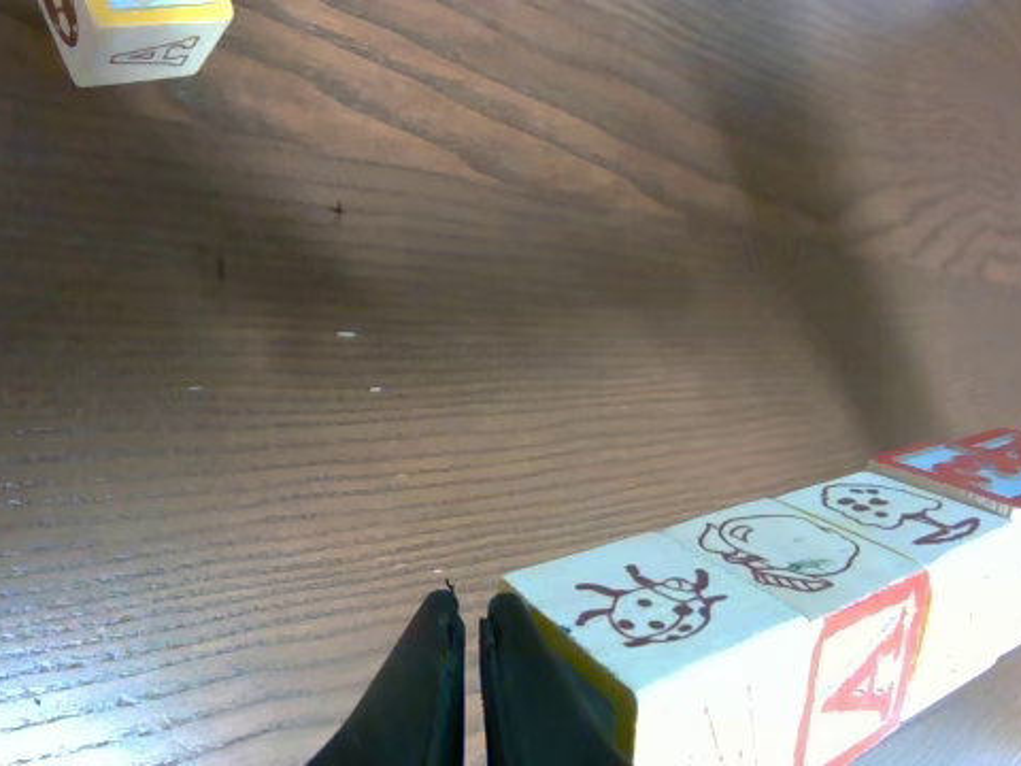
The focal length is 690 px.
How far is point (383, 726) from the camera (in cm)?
6.0
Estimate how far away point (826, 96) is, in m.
0.386
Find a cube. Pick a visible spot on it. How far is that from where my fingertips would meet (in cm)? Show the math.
Where the fingertips would meet: at (468, 629), depth ≈ 9.5 cm
Cube: at (132, 41), depth ≈ 14.8 cm
Forward = object depth - fingertip depth = 14.8 - 9.5 = 5.3 cm
Right of the fingertips ≈ -7.3 cm
Down from the fingertips ≈ -10.8 cm
Total distance = √(forward² + right² + down²) = √(5.3² + (-7.3)² + (-10.8)²) = 14.1 cm
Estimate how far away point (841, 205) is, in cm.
39.0
